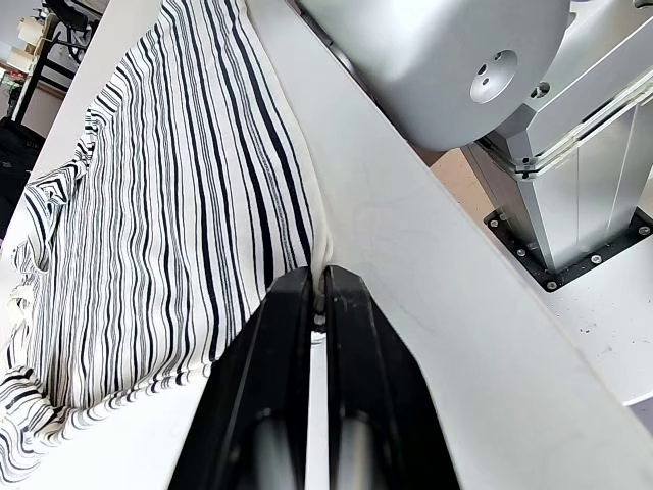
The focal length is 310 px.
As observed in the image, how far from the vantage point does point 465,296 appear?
0.092 metres

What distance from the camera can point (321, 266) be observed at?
0.103 meters

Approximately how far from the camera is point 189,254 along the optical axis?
14.5cm

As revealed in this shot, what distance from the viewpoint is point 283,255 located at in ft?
0.368

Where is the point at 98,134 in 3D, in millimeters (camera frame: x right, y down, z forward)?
(-227, -126, 303)

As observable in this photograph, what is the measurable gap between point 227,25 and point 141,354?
0.659 feet

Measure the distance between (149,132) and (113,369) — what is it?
6.33 inches

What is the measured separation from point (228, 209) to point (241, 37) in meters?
0.114

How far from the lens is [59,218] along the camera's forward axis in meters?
0.310

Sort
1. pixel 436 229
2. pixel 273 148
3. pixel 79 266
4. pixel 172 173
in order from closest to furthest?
pixel 436 229 < pixel 273 148 < pixel 172 173 < pixel 79 266

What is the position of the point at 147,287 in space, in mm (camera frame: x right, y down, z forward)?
(-95, 13, 162)

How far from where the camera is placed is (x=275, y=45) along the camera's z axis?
0.161 metres

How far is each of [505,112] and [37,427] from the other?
347mm

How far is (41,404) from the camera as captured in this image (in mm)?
207

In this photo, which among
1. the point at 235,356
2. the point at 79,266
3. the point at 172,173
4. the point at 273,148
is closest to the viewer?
the point at 235,356

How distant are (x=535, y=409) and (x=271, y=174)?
11.6cm

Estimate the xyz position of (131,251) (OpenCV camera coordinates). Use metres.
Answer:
(-0.120, -0.007, 0.188)

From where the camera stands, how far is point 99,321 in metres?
0.189

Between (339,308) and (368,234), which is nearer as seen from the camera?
(339,308)

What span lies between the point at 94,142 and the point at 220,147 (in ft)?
0.789

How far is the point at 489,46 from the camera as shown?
124mm

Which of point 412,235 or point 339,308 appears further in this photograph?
point 412,235

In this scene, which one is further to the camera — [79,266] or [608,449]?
[79,266]
